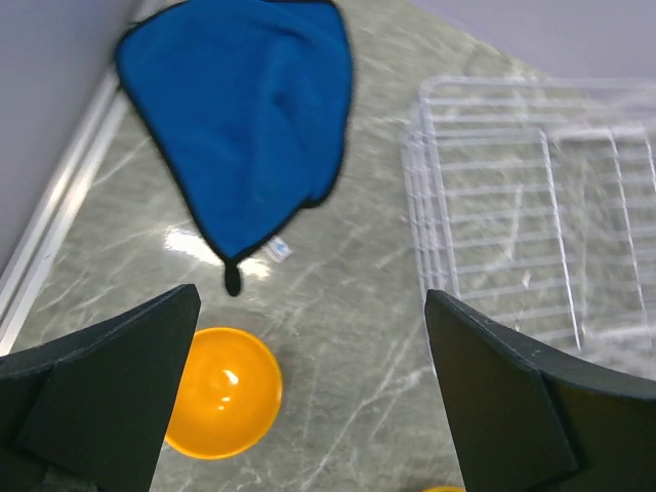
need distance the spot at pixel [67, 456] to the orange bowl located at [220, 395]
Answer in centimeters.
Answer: 32.7
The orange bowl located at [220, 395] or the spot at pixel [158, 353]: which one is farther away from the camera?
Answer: orange bowl located at [220, 395]
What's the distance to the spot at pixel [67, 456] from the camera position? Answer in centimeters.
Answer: 7.6
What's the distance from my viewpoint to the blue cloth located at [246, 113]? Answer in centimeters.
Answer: 43.6
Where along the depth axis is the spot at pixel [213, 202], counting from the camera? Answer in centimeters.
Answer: 41.8
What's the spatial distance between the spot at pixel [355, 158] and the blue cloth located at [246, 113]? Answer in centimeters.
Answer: 13.1
